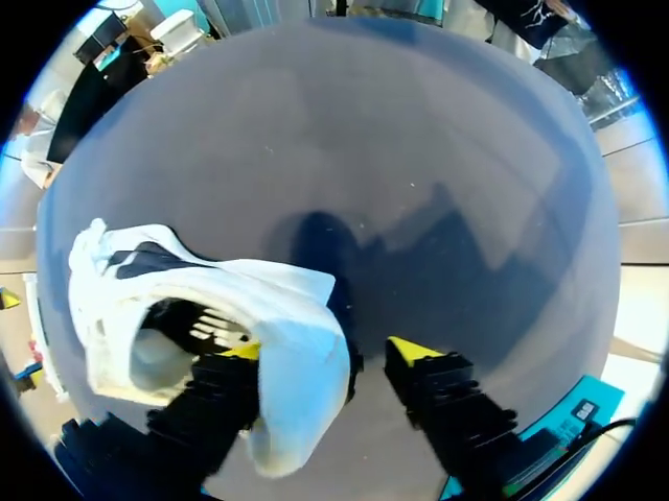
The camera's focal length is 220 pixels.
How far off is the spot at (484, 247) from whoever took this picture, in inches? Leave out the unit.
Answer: 6.3
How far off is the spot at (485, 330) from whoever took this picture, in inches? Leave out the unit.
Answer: 6.3
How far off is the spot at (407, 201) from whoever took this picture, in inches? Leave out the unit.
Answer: 6.4
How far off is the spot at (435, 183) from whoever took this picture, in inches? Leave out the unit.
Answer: 6.4
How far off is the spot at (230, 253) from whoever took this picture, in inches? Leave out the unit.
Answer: 6.4
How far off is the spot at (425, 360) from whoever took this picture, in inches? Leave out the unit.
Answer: 3.3
